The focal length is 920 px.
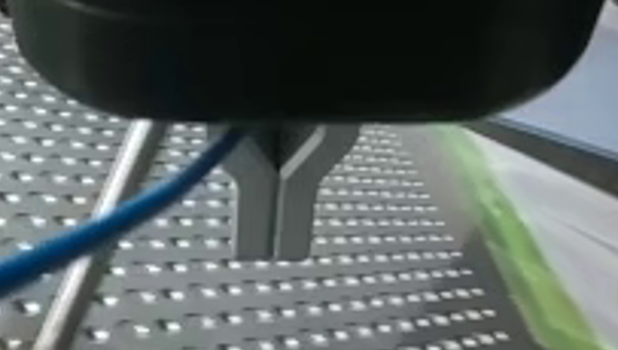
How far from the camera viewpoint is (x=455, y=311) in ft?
1.286

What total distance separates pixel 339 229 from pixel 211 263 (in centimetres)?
10.7

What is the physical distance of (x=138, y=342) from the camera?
252mm

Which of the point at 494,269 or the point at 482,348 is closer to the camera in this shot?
the point at 482,348

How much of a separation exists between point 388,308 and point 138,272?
112 millimetres

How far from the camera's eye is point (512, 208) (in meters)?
0.614

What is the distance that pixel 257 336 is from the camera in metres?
0.288

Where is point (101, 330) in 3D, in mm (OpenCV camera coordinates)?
(-57, 43, 249)

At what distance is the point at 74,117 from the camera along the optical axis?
391 mm

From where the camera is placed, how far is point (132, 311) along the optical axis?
0.870 feet

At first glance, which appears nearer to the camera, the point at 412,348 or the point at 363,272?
the point at 412,348

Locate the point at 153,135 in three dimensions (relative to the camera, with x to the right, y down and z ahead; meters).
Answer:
(-0.032, -0.008, 0.191)

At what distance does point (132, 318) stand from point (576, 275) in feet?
1.166

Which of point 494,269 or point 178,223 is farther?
point 494,269

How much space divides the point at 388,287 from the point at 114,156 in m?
0.124

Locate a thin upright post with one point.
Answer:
(92, 251)

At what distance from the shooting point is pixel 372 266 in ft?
1.302

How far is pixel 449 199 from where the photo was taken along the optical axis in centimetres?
56.0
